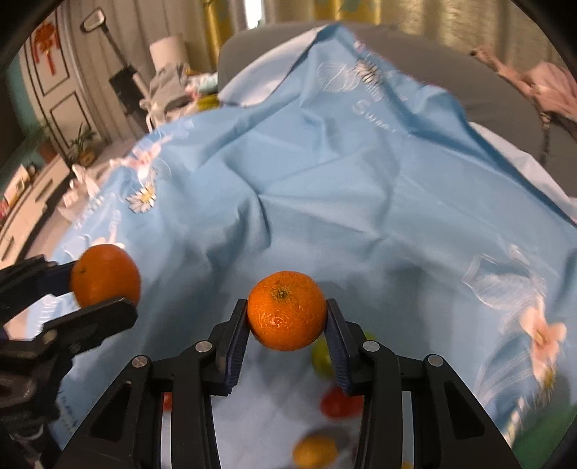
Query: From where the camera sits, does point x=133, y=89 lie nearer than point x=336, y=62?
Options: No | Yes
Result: No
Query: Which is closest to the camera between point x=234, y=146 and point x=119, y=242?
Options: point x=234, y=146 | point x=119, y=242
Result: point x=119, y=242
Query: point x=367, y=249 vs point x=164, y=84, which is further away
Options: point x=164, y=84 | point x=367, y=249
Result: point x=164, y=84
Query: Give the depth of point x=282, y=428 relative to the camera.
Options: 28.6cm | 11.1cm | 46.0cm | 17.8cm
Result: 11.1cm
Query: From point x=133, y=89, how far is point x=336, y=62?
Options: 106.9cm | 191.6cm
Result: 106.9cm
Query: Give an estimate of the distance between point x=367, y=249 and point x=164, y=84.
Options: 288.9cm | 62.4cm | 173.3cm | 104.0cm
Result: 62.4cm
